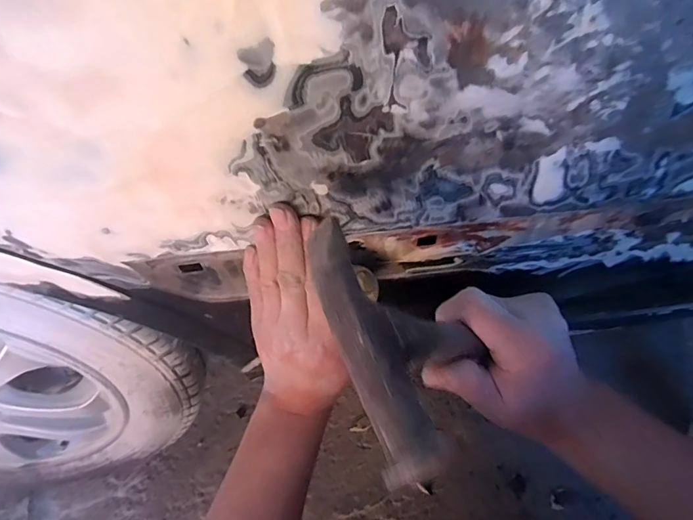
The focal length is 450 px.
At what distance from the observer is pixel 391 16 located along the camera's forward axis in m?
0.193

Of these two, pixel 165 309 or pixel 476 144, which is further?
pixel 165 309

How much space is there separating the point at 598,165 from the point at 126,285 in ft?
1.046

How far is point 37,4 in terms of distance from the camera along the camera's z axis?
6.86 inches

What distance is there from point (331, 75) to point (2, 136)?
0.160 m

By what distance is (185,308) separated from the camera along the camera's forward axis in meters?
0.354

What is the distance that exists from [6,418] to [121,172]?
500 millimetres

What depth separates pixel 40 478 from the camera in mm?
702

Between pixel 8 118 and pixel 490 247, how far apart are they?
299mm

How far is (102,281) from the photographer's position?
0.305 meters

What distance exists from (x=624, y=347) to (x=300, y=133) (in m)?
0.838

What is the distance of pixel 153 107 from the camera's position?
0.211 m

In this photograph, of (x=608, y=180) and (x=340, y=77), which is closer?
(x=340, y=77)

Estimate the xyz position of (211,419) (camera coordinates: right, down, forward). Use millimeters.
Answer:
(-244, 288, 807)

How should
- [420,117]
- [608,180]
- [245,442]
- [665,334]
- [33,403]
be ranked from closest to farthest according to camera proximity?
[420,117] → [608,180] → [245,442] → [33,403] → [665,334]

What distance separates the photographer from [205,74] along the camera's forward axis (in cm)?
20.2

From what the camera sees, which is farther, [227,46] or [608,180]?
[608,180]

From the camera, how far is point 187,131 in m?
0.222

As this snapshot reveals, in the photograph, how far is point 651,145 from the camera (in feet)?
0.875

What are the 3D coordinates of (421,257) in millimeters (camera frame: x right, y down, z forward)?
(56, -2, 333)

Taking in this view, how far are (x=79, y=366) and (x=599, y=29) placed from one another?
0.542 m

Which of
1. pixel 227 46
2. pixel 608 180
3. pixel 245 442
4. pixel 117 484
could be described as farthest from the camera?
pixel 117 484

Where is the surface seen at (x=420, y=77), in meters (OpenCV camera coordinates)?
(0.036, -0.088, 0.216)
